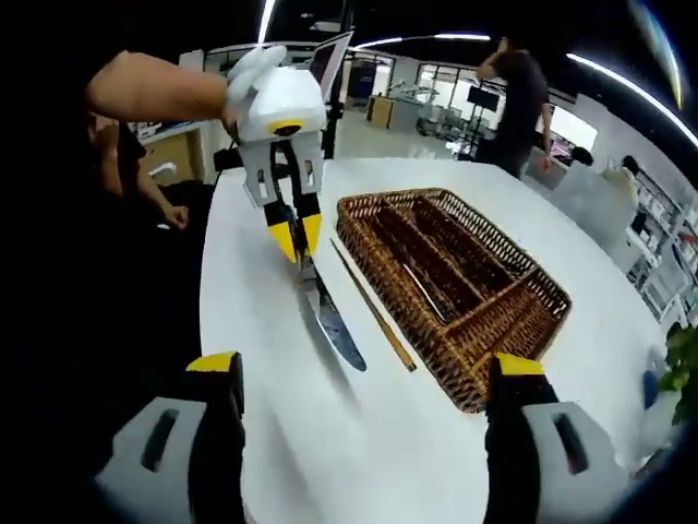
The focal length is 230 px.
Which one is closer to the lens, the knife at (333, 323) or the point at (485, 147), in this image? Reply in plain English.
Answer:
From the camera's viewpoint, the closer of the knife at (333, 323) and the point at (485, 147) is the knife at (333, 323).
Does the slim wooden stick at (376, 309) lie farther from the camera than the long white table at (327, 437)? Write 1 for yes and 0 for no.
Answer:
1
For this image, is the wicker tray at (524, 317) less than 20 cm away from the camera? Write 1 for yes and 0 for no.
Answer:
0
Compute the depth of the point at (364, 299) in camera coordinates. Round it. Reply in plain English.
Answer:
From the lens, the point at (364, 299) is about 29 cm away.
Which is the more faraway one, the point at (425, 122) or the point at (418, 295)? Reply in plain English.
Answer:
In this photo, of the point at (425, 122) and the point at (418, 295), the more distant one is the point at (425, 122).
Which sits closer to the camera, the point at (265, 107) or the point at (481, 376), in this frame? Reply in plain English.
Answer:
Between the point at (481, 376) and the point at (265, 107), the nearer to the camera turns out to be the point at (265, 107).
Tell me how far it is between the point at (265, 107) and the slim wooden stick at (376, 309). Round it. Reply in plain English.
Answer:
The distance separating the point at (265, 107) and the slim wooden stick at (376, 309) is roughly 24 cm.
